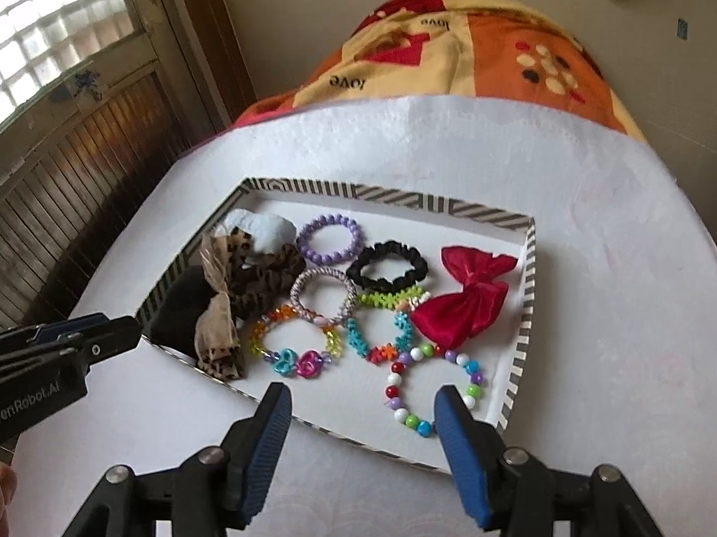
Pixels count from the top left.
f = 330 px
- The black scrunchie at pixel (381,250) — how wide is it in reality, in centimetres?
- 7 centimetres or so.
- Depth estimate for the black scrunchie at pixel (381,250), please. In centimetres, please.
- About 30 centimetres from the camera.
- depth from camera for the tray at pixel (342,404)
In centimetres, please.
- The tray at pixel (342,404) sits about 23 centimetres away.
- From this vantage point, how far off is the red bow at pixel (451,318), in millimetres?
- The red bow at pixel (451,318) sits about 234 millimetres away.
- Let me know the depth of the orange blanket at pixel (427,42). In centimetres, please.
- Its depth is about 39 centimetres.
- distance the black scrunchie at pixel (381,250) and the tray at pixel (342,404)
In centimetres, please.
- My estimate is 14 centimetres.
